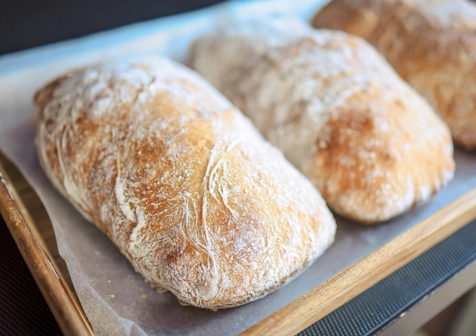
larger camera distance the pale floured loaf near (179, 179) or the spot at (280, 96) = spot at (280, 96)
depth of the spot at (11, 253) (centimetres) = 40.2
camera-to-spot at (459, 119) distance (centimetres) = 52.2
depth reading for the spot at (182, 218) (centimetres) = 37.8
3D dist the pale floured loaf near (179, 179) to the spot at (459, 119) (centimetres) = 25.9
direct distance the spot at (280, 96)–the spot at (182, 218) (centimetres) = 15.7
